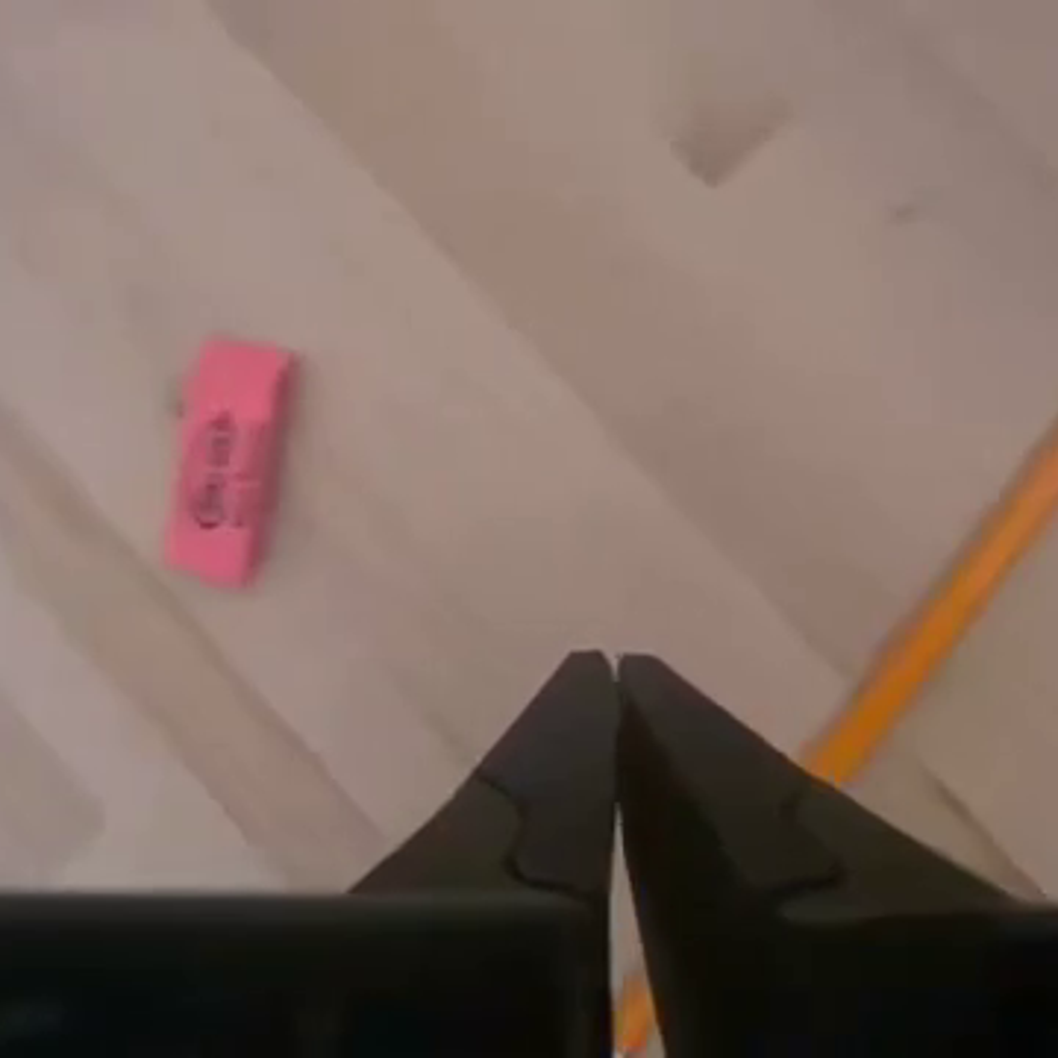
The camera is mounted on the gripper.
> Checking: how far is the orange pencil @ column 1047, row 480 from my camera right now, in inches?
7.1 in.
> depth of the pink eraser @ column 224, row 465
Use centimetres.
20.1 cm.
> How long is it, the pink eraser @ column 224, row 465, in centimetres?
5.1 cm.
